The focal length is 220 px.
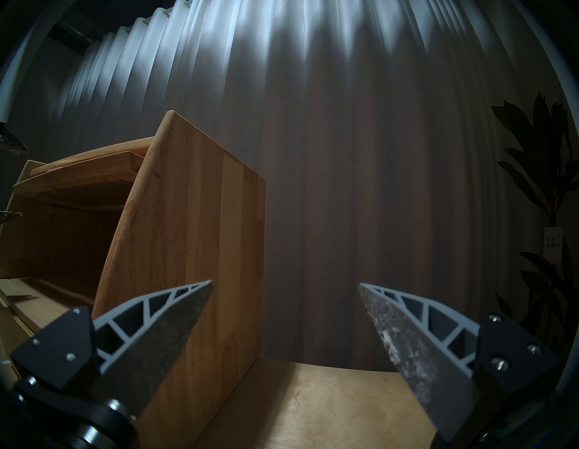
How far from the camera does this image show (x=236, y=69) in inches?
45.52

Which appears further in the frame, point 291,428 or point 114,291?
point 291,428

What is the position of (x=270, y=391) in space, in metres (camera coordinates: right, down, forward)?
(-0.027, 0.289, 0.346)

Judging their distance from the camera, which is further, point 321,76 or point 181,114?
point 181,114

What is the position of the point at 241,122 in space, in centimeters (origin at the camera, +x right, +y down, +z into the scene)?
(-23.2, -51.9, 111.4)

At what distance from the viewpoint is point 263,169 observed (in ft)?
3.48

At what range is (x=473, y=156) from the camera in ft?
2.76

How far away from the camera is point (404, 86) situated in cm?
93.2

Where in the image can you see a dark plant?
(545,176)

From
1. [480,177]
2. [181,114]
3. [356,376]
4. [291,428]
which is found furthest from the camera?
[181,114]

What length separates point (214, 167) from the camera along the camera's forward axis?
28.7cm

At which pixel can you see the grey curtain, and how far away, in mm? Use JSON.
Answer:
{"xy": [360, 156], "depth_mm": 941}

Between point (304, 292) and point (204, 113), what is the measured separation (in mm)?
1078

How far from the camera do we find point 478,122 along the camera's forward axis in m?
0.85

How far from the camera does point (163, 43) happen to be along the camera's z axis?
1286mm

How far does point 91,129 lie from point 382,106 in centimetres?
193.2

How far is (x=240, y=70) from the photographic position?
1151 millimetres

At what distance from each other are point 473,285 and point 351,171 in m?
0.71

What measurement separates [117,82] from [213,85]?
907mm
